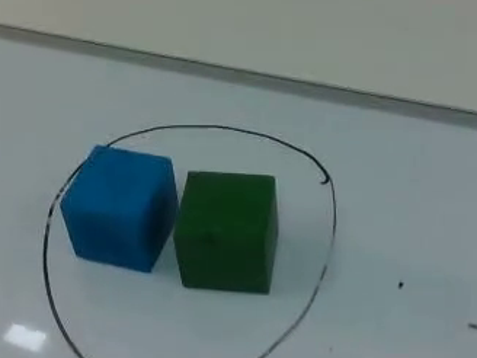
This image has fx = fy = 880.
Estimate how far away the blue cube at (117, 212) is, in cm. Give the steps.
Physical size ≈ 6.7 cm
Opposite edges: (107, 262), (131, 151)
Size in the image = sqrt((131 - 107)^2 + (262 - 151)^2) = 114 px
Distance from the camera = focal length * physical size / size in the image = 880 * 6.7 / 114 = 51.7 cm
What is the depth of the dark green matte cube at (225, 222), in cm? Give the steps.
Physical size ≈ 6.5 cm
Opposite edges: (222, 289), (228, 174)
Size in the image = sqrt((228 - 222)^2 + (289 - 174)^2) = 115 px
Distance from the camera = focal length * physical size / size in the image = 880 * 6.5 / 115 = 49.7 cm
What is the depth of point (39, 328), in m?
0.50
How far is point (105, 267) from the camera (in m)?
0.53
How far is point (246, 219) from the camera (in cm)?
47.2
